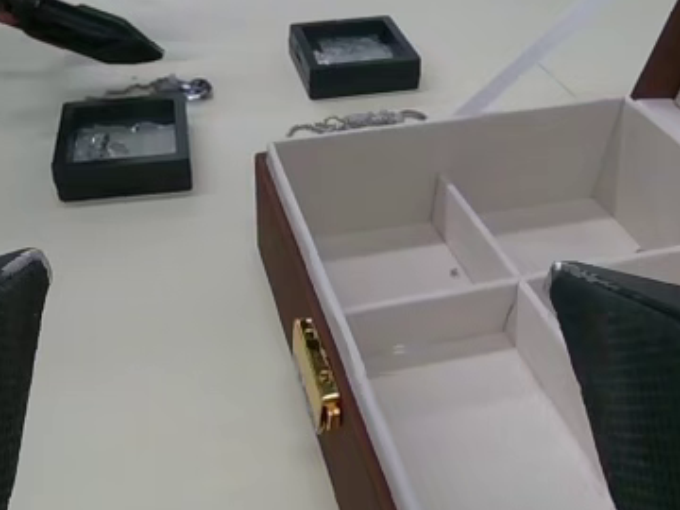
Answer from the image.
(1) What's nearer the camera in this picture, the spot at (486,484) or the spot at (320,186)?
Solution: The spot at (486,484).
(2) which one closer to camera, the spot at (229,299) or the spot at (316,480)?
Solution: The spot at (316,480).
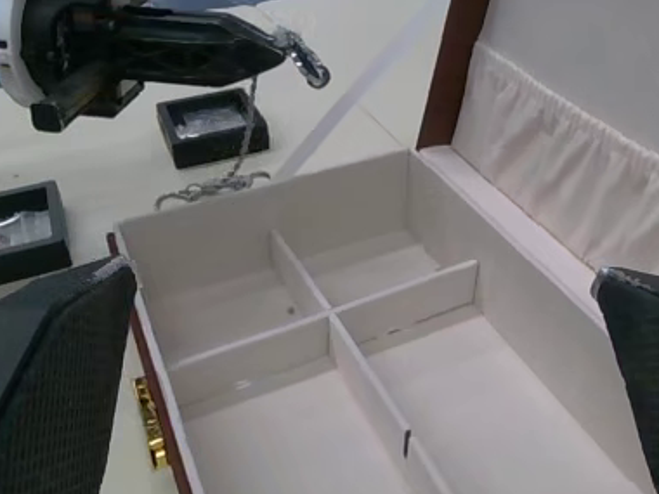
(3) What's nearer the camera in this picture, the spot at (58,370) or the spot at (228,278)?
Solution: The spot at (58,370).
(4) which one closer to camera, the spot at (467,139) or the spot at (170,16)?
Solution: The spot at (170,16).
